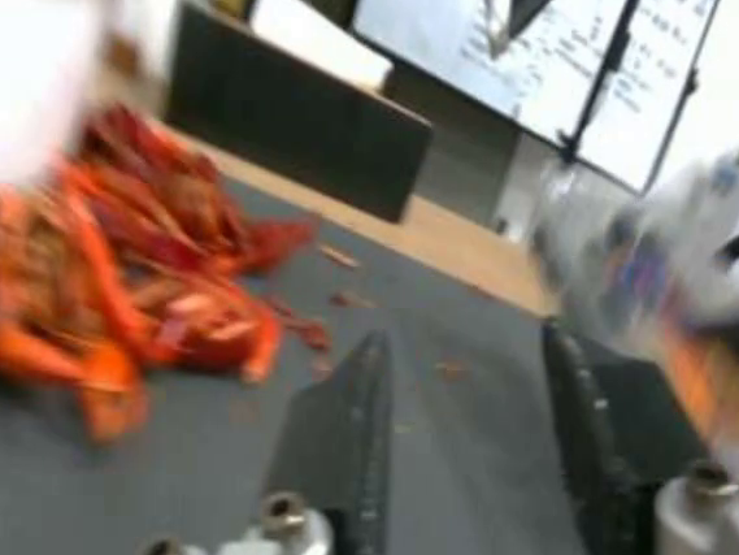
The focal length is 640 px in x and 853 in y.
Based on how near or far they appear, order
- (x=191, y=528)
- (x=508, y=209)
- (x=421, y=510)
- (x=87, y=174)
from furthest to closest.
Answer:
1. (x=508, y=209)
2. (x=87, y=174)
3. (x=421, y=510)
4. (x=191, y=528)

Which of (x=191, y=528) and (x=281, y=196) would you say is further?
(x=281, y=196)

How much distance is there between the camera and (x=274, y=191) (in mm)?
526

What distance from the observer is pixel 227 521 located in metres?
0.203

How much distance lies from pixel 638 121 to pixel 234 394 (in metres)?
2.817

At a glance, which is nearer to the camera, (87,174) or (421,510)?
(421,510)

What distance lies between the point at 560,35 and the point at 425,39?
0.569 m

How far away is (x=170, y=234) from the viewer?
29.6 centimetres

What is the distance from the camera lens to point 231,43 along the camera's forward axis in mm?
528

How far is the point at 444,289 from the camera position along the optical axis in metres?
0.504

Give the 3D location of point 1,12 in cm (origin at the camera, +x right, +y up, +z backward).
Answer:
(-13.9, 7.5, -25.2)

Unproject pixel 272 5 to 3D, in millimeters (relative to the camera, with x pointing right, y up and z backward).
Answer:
(-85, 181, -580)

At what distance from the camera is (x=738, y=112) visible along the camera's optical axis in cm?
284.4

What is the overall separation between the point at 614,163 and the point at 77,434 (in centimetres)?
284.8

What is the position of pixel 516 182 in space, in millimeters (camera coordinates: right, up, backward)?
(676, 323, -2859)

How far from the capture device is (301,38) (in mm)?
584

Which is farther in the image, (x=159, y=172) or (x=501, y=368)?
(x=501, y=368)

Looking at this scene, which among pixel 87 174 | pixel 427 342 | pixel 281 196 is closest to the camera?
pixel 87 174

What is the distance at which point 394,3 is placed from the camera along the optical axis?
240.8 centimetres

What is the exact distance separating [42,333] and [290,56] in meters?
0.355

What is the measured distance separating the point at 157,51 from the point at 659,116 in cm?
259.4

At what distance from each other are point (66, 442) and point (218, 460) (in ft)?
0.158

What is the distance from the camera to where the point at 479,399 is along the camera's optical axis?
358 millimetres
